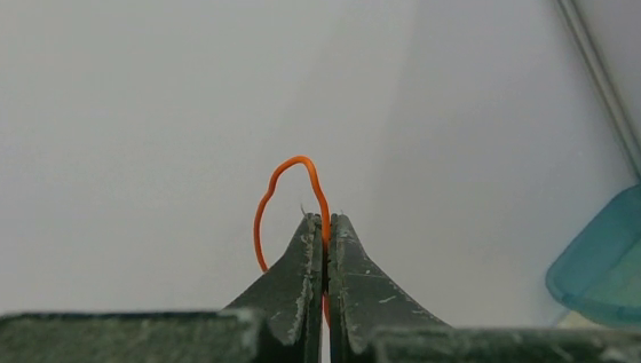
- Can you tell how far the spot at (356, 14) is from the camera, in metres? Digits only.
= 0.780
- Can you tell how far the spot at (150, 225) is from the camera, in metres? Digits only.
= 0.685
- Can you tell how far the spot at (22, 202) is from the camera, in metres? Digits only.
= 0.628
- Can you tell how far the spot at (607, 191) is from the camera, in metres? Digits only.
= 1.004
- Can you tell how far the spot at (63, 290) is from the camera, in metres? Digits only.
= 0.650
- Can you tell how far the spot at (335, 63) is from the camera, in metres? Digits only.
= 0.771
